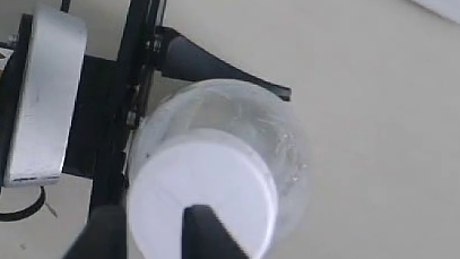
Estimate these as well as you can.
Should the end effector go left or right so it's aligned with the white bottle cap? Answer in a sentence.
To reach the white bottle cap, the hand has to go right.
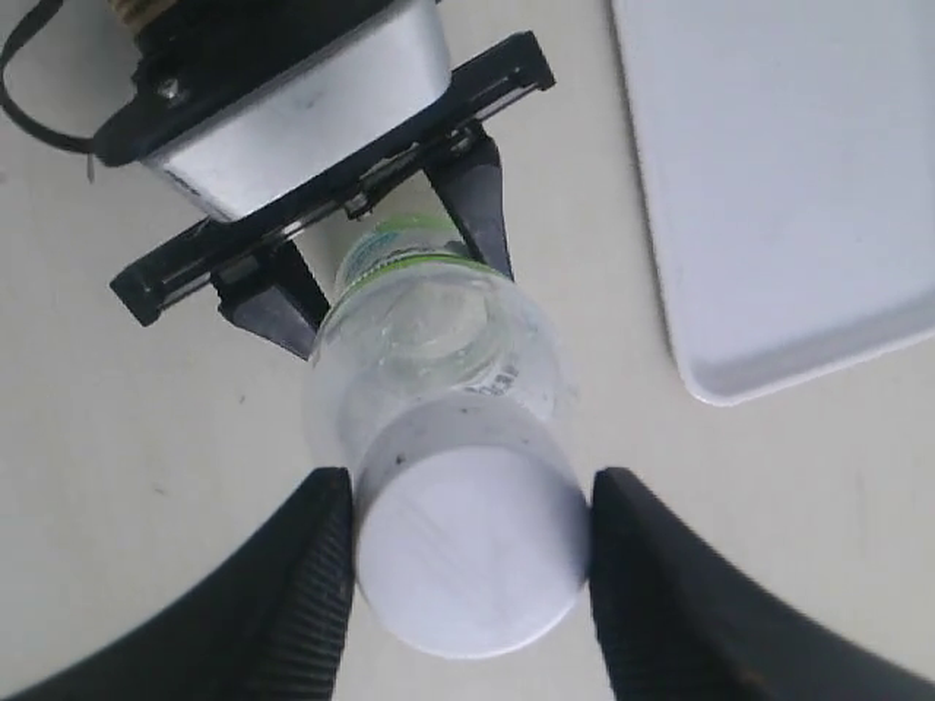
Should the end effector go left or right so it's aligned with the white tray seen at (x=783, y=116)? Answer in a sentence.
To reach the white tray, the hand has to go right.
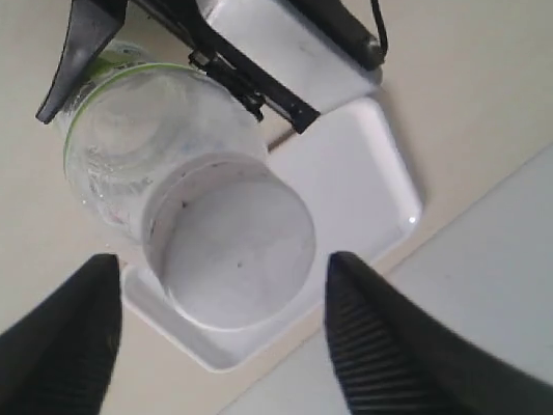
Should the end effector go left or right so it's aligned with the white tray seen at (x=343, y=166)? Answer in a sentence.
To reach the white tray, the hand has to go right.
